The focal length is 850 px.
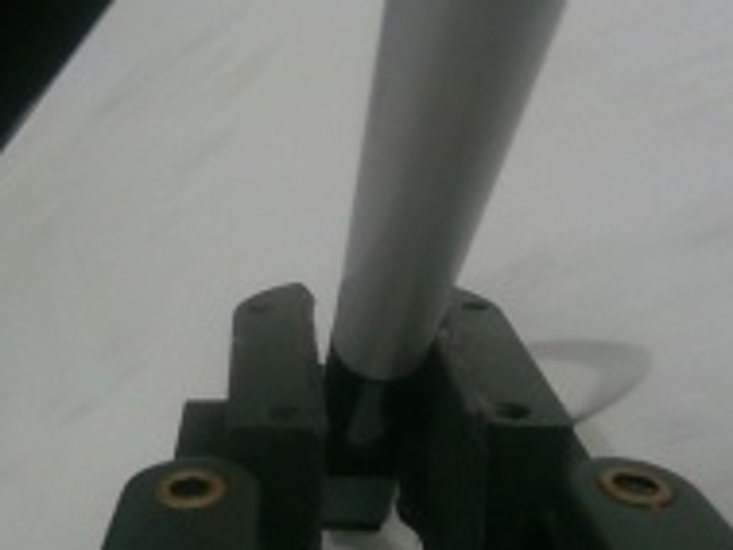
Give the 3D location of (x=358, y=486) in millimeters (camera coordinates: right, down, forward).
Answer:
(-1, 24, 96)

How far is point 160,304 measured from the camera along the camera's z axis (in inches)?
6.28

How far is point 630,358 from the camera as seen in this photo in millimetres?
114

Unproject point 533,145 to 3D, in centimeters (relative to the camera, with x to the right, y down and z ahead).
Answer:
(2.6, -2.1, 13.8)

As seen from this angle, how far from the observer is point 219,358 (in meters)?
0.145

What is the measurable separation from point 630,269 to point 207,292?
7.5cm

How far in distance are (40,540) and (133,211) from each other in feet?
0.229

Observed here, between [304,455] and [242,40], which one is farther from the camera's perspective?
[242,40]

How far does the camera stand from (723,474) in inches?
4.05

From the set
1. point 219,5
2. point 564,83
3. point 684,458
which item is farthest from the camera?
point 219,5

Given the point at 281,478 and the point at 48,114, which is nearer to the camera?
the point at 281,478

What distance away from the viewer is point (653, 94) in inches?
5.22

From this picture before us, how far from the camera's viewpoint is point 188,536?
63mm

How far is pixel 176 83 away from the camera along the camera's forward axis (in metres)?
0.191

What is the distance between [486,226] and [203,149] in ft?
0.228

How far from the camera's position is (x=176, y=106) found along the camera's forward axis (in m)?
0.186

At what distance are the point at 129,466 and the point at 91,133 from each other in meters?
0.090

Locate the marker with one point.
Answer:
(455, 94)
